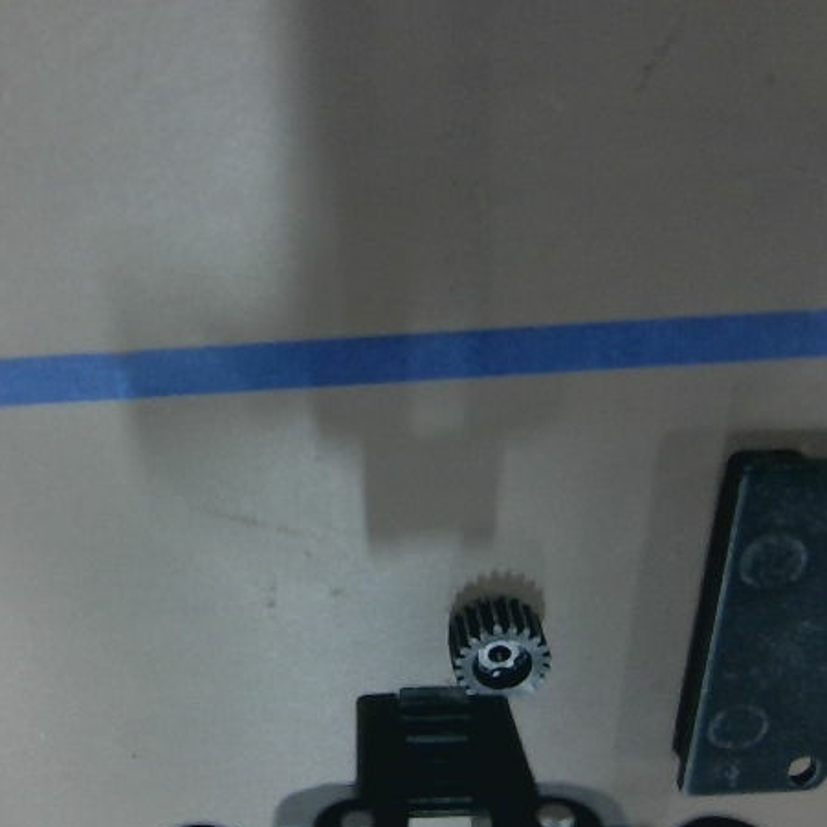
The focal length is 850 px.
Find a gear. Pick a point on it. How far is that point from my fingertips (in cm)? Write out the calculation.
Where the fingertips would meet: pixel (432, 748), depth ≈ 16.0 cm
Gear: pixel (497, 637), depth ≈ 18.2 cm
Ahead = object depth - fingertip depth = 18.2 - 16.0 = 2.2 cm
Right of the fingertips ≈ 1.6 cm
Down from the fingertips ≈ -1.6 cm
Distance = √(ahead² + right² + down²) = √(2.2² + 1.6² + (-1.6)²) = 3.2 cm
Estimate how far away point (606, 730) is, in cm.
20.9
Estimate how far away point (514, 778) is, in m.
0.126
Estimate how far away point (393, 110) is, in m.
0.147
